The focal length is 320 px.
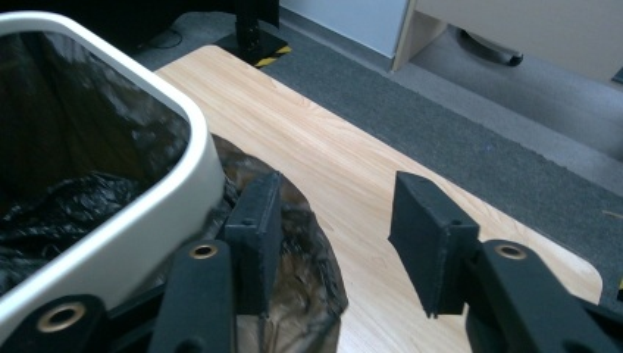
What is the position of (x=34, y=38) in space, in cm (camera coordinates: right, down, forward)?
(-16.3, -8.1, 18.8)

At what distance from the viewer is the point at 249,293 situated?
73 mm

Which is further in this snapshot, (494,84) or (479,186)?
(494,84)

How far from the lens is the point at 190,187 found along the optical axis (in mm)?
118

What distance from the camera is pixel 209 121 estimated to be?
22.10 inches

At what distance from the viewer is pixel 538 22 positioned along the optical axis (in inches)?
45.87

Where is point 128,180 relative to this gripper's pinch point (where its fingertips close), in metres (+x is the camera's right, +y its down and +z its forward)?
(-0.140, -0.004, 0.117)

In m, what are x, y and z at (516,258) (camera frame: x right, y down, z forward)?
(0.042, 0.017, 0.064)

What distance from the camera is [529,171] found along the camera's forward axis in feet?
4.300

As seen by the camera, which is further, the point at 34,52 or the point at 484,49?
the point at 484,49

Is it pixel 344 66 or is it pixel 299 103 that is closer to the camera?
pixel 299 103

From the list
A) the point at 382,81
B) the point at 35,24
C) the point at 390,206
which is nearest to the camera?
the point at 35,24

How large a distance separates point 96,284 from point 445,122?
1548 mm

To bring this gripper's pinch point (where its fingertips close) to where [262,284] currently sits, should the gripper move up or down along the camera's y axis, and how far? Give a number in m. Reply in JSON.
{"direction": "down", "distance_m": 0.018}

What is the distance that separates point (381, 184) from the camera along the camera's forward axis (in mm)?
493

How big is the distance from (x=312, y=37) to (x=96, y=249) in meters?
1.936

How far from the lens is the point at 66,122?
22.0 centimetres

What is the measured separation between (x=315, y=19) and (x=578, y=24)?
120.5cm

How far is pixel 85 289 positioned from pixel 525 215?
54.92 inches

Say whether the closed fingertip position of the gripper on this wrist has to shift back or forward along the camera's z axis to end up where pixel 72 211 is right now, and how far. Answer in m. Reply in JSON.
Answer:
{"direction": "forward", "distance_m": 0.085}

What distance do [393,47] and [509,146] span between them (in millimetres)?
714

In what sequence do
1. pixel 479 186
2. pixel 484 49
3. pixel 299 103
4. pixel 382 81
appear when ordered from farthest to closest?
pixel 484 49
pixel 382 81
pixel 479 186
pixel 299 103

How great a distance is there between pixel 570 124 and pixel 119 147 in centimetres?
187.1

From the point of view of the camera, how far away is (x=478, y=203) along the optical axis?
18.82 inches

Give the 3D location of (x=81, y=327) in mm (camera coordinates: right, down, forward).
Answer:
(-37, 24, 51)

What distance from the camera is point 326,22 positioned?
1.768 meters

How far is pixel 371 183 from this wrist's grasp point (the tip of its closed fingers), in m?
0.390
